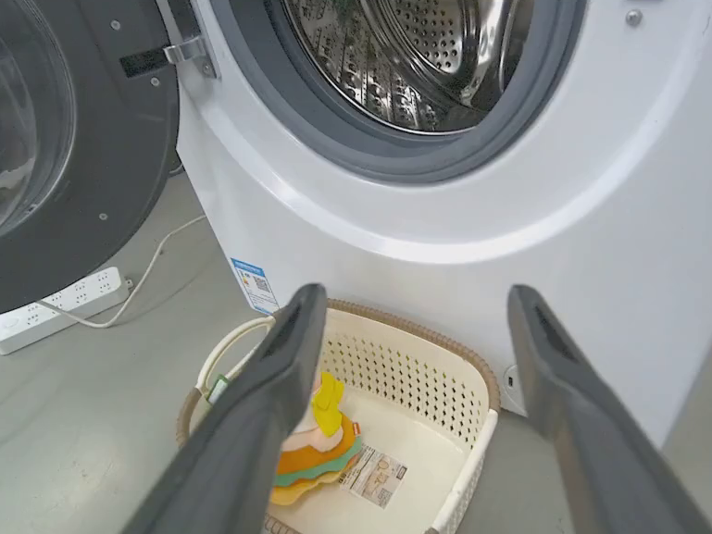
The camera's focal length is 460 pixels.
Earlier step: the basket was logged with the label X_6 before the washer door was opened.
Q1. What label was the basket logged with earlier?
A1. The basket was logged with the label X_6.

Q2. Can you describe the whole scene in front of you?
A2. A white front-loading washing machine stands on a grey floor with its round door swung open, showing a metal drum inside. Below it is a cream-coloured basket holding a colourful soft item, with your two grey gripper fingers reaching in from the bottom of the view. A white power strip with a cable lies on the floor to the left.

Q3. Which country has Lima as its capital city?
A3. Peru

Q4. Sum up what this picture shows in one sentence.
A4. Your gripper is held above a laundry-style basket with a colourful soft item in it, in front of an open washing machine.

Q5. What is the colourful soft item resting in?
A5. It is resting in the cream-coloured basket.

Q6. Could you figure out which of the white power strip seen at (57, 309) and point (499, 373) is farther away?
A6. white power strip seen at (57, 309)

